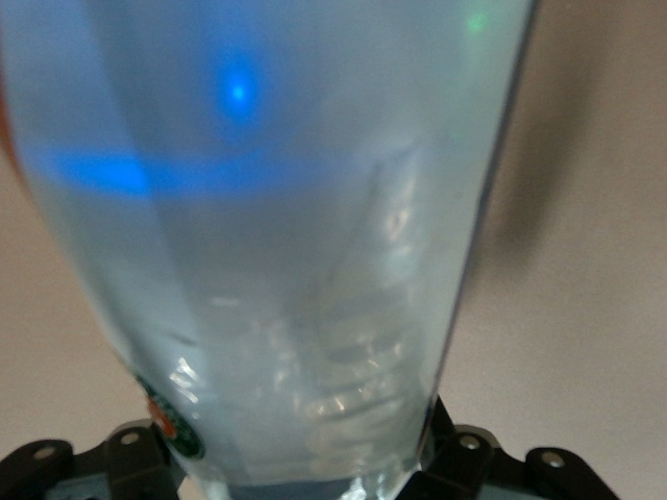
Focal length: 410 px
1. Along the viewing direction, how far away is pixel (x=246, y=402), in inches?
4.7 inches
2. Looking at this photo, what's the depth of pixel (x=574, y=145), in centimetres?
11.1 centimetres
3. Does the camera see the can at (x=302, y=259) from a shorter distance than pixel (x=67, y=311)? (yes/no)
yes
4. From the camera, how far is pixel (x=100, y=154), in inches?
3.9 inches
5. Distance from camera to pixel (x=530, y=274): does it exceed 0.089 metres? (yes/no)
yes
